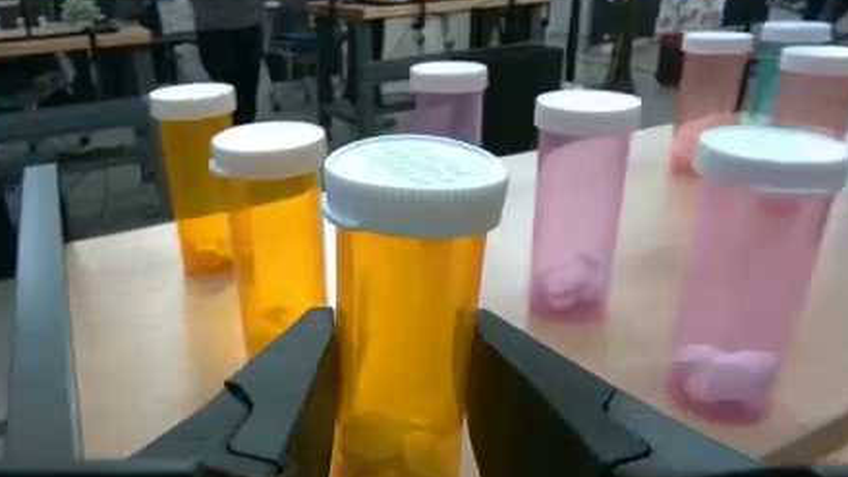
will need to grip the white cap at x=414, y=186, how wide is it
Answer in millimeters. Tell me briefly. The white cap at x=414, y=186 measures 24mm across.
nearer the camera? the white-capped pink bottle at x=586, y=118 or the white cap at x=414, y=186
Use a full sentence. Of the white-capped pink bottle at x=586, y=118 and the white cap at x=414, y=186, the shallower in depth is the white cap.
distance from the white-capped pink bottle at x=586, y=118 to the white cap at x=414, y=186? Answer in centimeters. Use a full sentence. The distance from the white-capped pink bottle at x=586, y=118 to the white cap at x=414, y=186 is 8.4cm.
